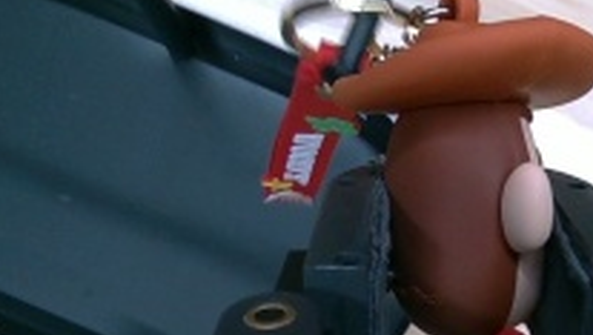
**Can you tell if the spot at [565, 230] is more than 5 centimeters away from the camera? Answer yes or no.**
Yes

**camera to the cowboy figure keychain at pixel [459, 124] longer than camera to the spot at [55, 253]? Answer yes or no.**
No

